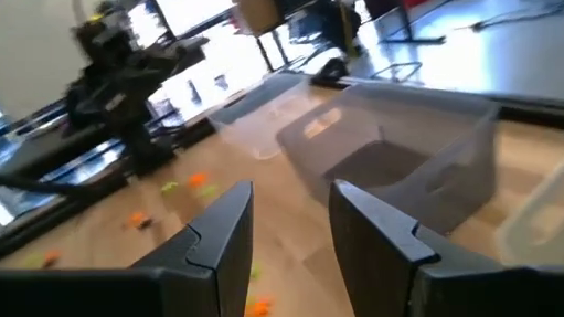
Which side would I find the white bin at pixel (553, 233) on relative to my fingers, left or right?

Should be right.

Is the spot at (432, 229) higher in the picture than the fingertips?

No.

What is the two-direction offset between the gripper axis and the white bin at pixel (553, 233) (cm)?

It's 16 cm to the right and 8 cm down in the gripper's frame.

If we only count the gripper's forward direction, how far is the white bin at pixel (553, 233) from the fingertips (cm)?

About 8 cm.

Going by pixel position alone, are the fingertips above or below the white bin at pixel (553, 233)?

In the picture, the fingertips are above the white bin at pixel (553, 233).

